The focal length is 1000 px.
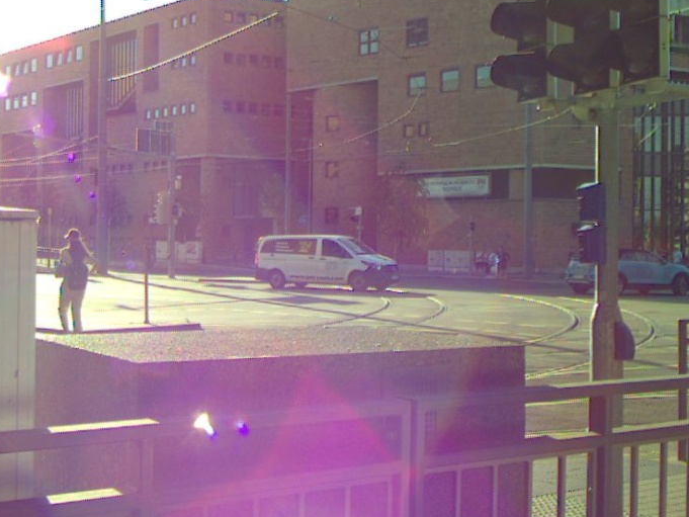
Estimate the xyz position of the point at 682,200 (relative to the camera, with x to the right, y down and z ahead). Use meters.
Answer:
(21.25, -3.67, 71.62)

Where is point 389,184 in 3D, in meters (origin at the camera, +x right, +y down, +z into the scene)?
(2.55, -4.52, 65.46)

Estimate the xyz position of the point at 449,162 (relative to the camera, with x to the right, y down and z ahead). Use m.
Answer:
(6.64, -6.17, 69.64)

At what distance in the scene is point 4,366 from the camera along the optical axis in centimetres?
1107

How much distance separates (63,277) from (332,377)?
4783 mm

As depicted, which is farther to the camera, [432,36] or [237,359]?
[432,36]

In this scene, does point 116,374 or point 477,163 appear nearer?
point 116,374

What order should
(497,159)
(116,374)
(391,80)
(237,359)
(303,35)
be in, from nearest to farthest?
(116,374) < (237,359) < (497,159) < (391,80) < (303,35)

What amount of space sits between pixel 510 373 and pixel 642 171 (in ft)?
202

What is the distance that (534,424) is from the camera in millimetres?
9215

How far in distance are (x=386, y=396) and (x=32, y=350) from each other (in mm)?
5163

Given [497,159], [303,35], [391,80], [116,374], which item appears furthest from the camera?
[303,35]

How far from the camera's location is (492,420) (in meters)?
9.24

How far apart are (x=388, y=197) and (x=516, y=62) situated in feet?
193

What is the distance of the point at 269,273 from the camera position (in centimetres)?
3638

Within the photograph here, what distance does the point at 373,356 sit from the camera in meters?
13.6

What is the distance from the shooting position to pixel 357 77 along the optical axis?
75.2m

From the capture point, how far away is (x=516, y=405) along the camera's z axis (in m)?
9.96

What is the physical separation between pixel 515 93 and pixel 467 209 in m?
63.4

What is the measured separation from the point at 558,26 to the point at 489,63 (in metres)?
0.43

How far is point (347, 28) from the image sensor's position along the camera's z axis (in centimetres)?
7445

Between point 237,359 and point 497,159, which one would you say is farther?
point 497,159

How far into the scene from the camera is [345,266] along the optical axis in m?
34.7
